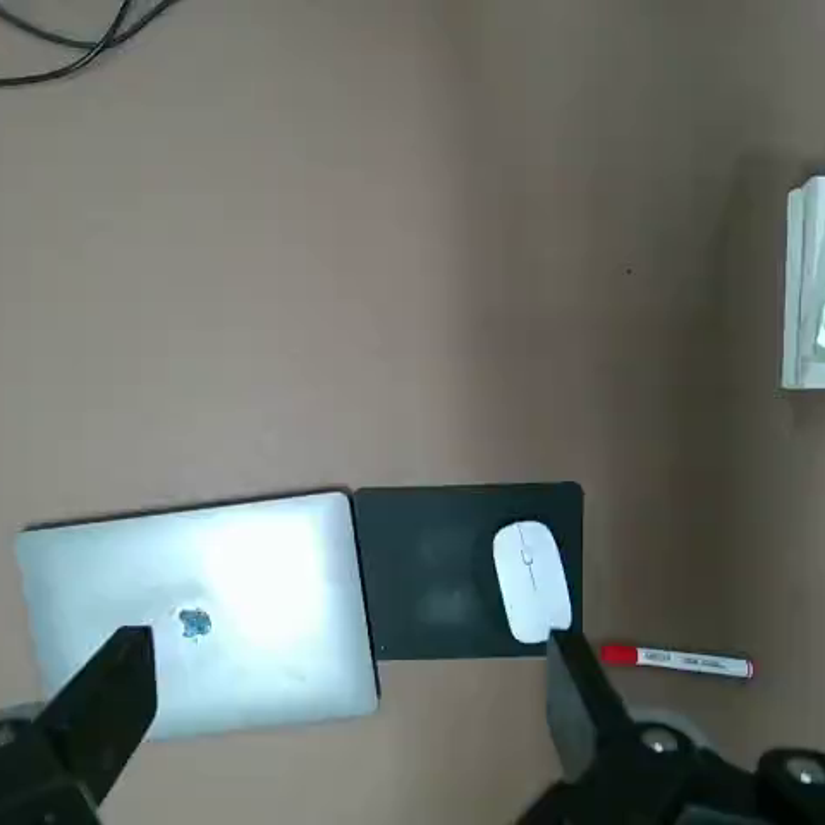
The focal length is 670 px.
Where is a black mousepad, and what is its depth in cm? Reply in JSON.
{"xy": [425, 537], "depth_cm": 60.4}
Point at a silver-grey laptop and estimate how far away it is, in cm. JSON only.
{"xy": [244, 592], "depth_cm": 60.1}
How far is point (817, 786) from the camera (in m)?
0.085
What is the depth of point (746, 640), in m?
0.617
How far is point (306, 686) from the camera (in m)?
0.612
